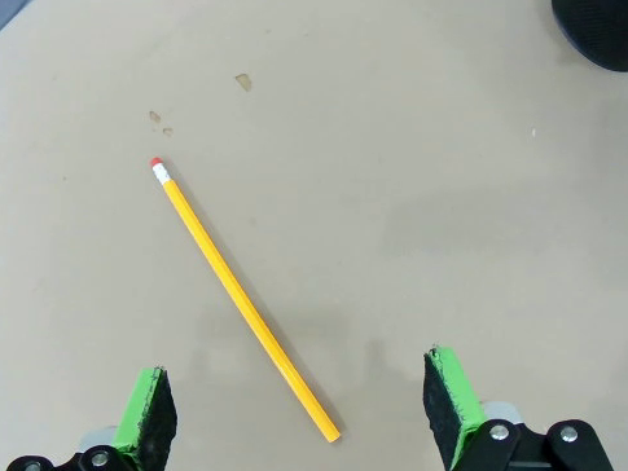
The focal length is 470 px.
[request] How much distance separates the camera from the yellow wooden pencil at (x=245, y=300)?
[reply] 0.243 meters
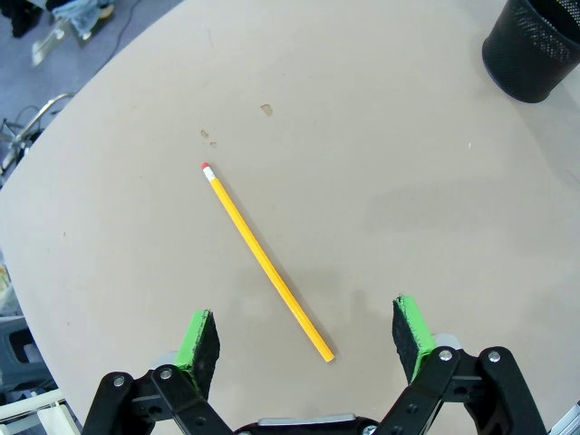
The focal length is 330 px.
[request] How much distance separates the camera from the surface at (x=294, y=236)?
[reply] 0.250 meters
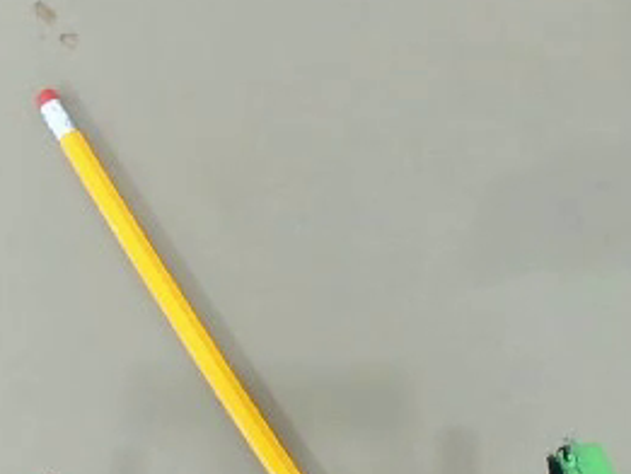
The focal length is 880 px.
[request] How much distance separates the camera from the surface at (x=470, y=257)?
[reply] 0.245 meters
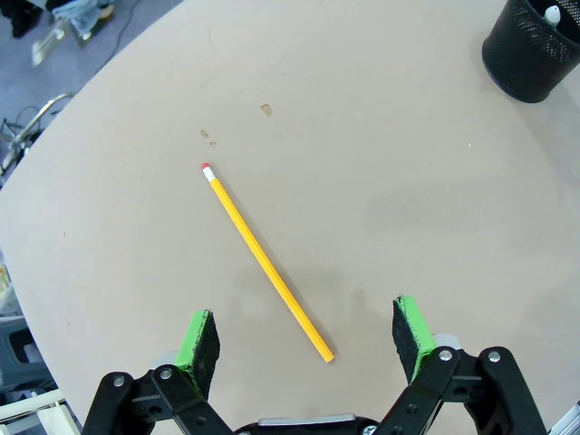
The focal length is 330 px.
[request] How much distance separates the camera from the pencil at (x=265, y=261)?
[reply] 0.246 meters
